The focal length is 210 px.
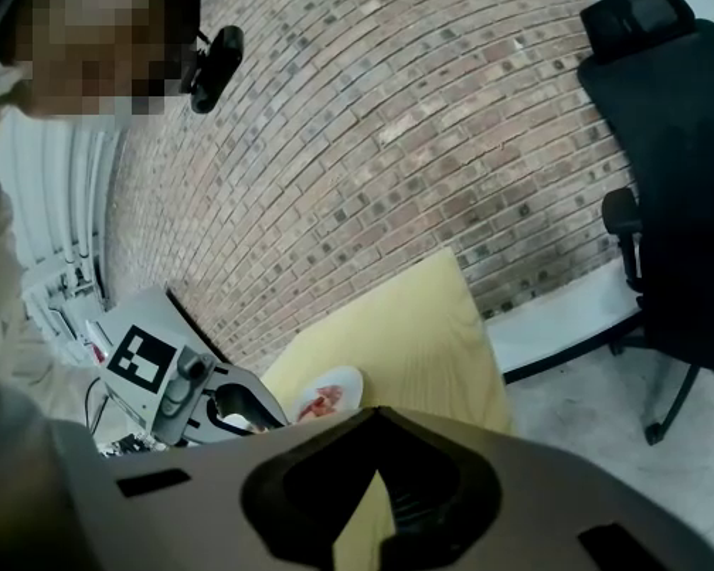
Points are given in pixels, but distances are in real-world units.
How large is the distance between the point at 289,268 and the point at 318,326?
0.36 m

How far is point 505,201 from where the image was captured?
0.56 metres

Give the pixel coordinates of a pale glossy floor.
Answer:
[588,421]

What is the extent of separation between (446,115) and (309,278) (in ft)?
2.53

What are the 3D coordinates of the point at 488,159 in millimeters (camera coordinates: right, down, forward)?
(384, -388, 527)

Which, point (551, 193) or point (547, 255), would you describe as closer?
point (551, 193)

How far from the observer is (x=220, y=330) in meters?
1.31

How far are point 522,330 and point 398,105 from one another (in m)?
0.90

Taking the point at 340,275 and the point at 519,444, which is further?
the point at 340,275

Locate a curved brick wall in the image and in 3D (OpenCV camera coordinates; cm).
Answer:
(388, 129), at (9.0, -48.5, 58.2)

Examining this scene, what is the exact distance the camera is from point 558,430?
47.2 cm

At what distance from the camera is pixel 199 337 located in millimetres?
1324

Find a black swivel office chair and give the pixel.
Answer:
(693, 216)

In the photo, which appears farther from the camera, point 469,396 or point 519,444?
point 469,396

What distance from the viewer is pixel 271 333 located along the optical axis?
3.761ft

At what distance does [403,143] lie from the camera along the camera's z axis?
589 millimetres

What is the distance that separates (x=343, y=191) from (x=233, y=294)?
0.83 meters

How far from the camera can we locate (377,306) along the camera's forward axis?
460mm

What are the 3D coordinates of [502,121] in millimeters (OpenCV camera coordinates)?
(413, -497, 464)

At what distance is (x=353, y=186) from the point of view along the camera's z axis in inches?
27.25
